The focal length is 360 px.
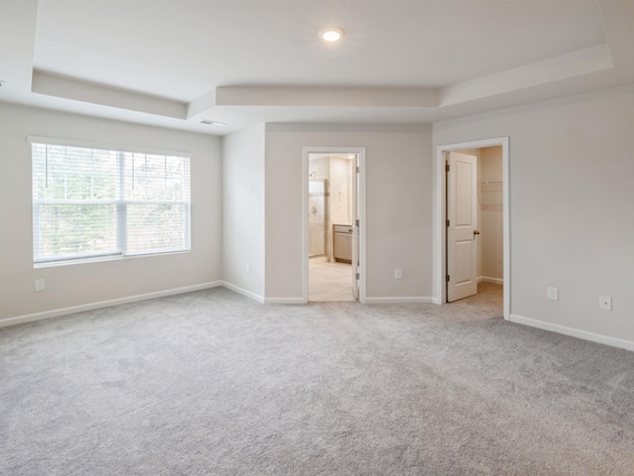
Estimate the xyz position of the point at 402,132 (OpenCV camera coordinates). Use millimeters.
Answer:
(1144, -1411, 4744)

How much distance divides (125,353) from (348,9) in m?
3.34

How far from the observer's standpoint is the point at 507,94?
351 centimetres

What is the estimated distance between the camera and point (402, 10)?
2.37 m

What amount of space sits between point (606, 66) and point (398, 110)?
6.09 feet

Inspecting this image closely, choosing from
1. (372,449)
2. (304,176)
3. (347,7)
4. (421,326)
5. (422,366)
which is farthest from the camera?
(304,176)

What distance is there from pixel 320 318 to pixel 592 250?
289 centimetres

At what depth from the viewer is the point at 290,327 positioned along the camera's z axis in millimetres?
3940

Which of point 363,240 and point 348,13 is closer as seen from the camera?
point 348,13

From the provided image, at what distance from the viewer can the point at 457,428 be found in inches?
83.2

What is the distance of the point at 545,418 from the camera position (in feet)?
7.26

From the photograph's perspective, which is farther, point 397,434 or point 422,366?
point 422,366

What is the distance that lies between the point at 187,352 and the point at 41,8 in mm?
2808

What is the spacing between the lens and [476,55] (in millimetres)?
3071

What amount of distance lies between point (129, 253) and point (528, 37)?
512 centimetres

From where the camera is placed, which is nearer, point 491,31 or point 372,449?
point 372,449

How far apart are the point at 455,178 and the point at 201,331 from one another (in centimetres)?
381

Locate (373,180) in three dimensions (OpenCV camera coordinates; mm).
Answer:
(763, -778, 4777)

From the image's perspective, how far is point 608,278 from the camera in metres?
3.40

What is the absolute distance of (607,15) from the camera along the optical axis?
2165mm

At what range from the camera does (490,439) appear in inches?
79.2

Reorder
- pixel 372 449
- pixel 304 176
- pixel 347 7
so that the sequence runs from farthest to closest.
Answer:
pixel 304 176, pixel 347 7, pixel 372 449

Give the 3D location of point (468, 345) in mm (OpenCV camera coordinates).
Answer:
(1453, 1026, 3415)
